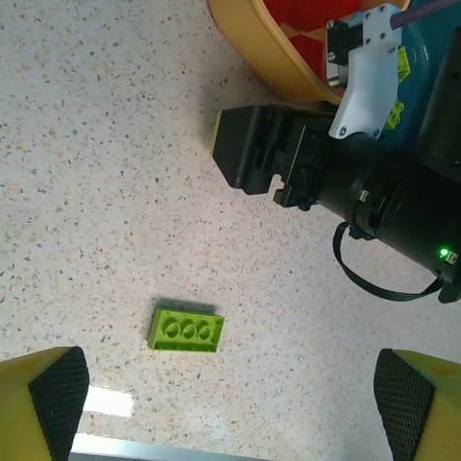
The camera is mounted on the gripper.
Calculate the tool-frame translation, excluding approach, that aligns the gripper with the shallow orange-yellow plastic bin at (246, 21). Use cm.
Right: 0.9 cm, then up: 8.5 cm
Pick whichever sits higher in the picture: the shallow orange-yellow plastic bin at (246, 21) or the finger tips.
The shallow orange-yellow plastic bin at (246, 21)
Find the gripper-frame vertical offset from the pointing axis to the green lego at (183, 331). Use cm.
Down: 13.7 cm
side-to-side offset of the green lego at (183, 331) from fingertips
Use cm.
Left: 3.8 cm
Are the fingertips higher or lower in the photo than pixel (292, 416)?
Higher
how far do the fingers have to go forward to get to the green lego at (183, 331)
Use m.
0.162 m
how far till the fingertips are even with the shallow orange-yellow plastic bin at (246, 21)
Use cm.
23.5 cm
